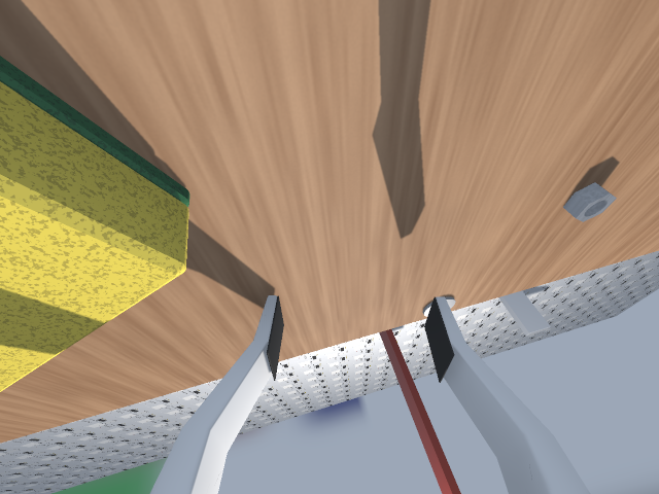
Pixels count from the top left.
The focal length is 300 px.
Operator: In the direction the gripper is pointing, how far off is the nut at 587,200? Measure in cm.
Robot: 3.0 centimetres
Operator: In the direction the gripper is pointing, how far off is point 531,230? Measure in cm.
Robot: 3.8 centimetres
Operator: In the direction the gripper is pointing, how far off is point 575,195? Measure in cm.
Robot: 3.6 centimetres
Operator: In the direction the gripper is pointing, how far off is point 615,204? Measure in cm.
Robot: 5.0 centimetres
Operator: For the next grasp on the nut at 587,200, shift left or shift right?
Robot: Right
